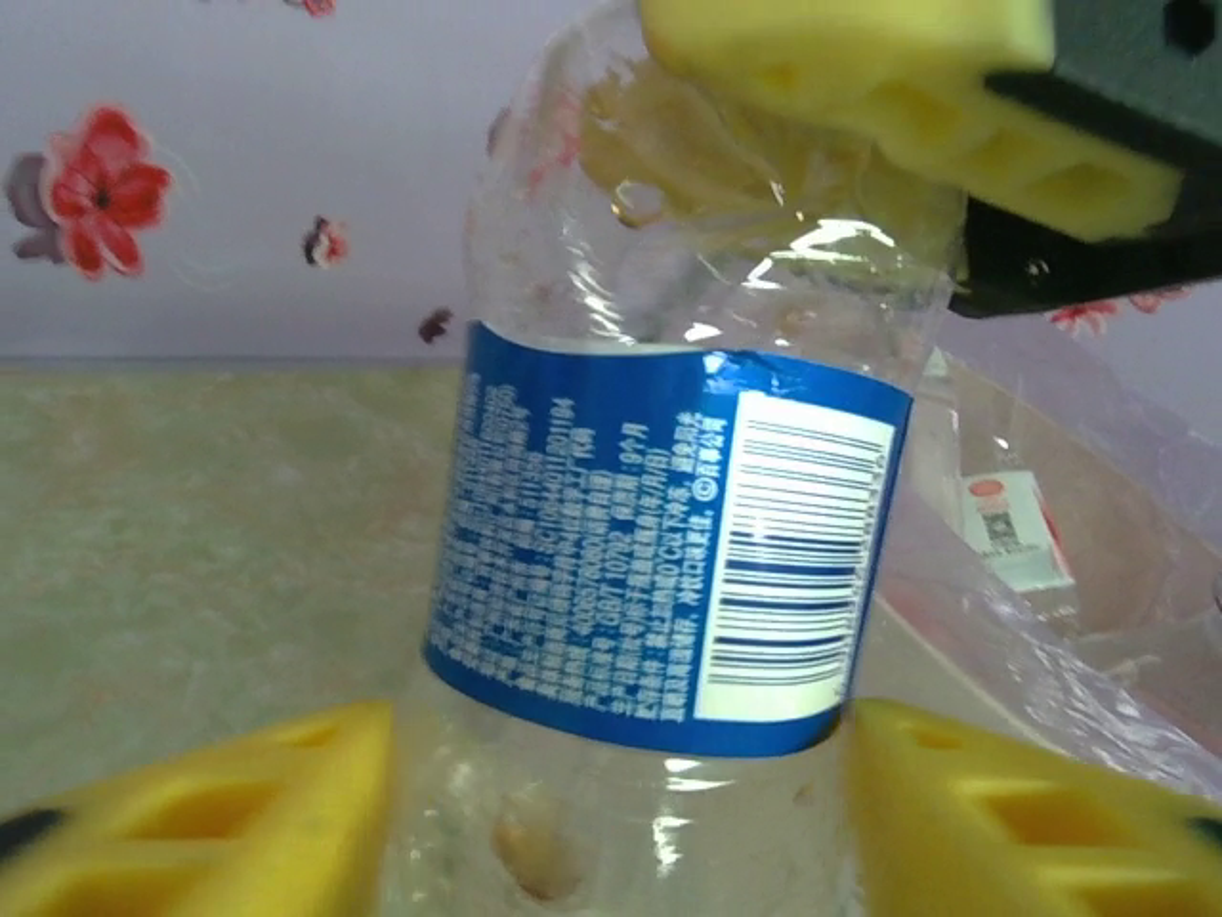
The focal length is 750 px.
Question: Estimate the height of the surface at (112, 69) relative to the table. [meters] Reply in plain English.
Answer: Its height is 0.192 m.

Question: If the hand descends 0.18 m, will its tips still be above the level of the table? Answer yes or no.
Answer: yes

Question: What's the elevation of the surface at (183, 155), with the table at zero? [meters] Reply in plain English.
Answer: Its height is 0.148 m.

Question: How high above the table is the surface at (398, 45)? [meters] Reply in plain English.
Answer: It's 0.255 m up.

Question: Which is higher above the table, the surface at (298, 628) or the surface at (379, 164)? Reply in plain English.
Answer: The surface at (379, 164) is higher.

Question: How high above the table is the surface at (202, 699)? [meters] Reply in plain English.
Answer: Its height is 0.000 m.

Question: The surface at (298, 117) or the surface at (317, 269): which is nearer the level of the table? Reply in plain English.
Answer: The surface at (317, 269) is lower.

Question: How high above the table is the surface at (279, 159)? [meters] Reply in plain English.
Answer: Its height is 0.157 m.

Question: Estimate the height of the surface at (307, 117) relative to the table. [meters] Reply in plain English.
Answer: It's 0.191 m up.

